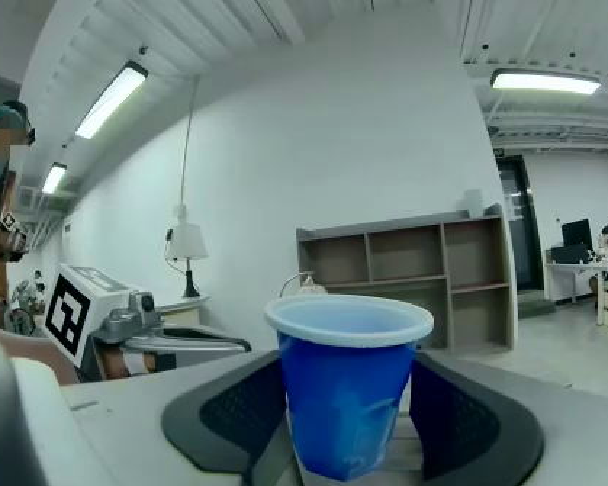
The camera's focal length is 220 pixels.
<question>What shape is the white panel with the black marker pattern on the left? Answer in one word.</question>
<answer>Square</answer>
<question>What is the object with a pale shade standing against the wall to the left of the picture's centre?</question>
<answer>It is a table lamp.</answer>
<question>What distance separates pixel (160,264) from the camera? (Unit: metres)</question>
<answer>1.675 meters</answer>
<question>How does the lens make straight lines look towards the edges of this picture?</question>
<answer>Curved, with wide-angle distortion.</answer>
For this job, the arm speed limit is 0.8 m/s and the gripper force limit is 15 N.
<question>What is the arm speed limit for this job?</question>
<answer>The arm speed limit is 0.8 m/s.</answer>
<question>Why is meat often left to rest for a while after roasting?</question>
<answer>Resting helps the meat keep its juices when it is cut.</answer>
